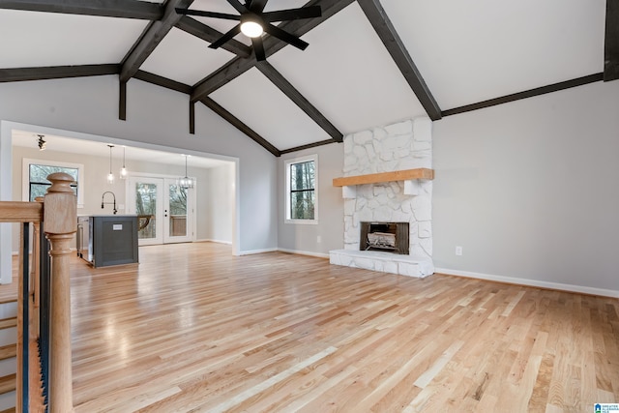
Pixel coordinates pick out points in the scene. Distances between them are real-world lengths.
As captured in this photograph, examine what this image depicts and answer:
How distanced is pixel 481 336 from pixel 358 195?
11.4 ft

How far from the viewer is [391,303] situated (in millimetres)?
3021

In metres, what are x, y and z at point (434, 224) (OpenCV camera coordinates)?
(1.91, 0.28, 4.52)

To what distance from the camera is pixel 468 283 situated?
3.84m

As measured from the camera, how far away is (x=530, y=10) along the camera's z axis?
2928 mm

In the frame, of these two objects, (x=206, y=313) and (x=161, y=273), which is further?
(x=161, y=273)

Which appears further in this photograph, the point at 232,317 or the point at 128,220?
the point at 128,220

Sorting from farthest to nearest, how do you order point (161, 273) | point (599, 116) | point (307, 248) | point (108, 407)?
point (307, 248) > point (161, 273) > point (599, 116) > point (108, 407)

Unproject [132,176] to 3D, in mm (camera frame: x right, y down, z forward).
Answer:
(-4952, -841, 8289)

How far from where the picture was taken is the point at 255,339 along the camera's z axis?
2.18 metres

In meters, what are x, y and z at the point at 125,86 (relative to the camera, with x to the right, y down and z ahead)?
(-2.96, -1.93, 4.75)

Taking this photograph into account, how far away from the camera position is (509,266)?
12.7 ft

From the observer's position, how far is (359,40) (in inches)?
148

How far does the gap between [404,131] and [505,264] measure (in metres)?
2.41

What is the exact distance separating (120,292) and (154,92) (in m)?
3.47

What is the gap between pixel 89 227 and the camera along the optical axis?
5199 millimetres

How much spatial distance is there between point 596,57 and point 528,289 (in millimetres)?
2667

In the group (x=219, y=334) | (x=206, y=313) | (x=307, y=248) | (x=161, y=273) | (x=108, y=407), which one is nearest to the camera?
(x=108, y=407)

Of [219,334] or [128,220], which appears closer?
[219,334]

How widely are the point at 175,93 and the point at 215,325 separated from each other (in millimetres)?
4602

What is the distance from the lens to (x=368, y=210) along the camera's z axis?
17.5 ft

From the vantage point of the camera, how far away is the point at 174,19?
10.9ft

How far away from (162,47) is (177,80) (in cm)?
105
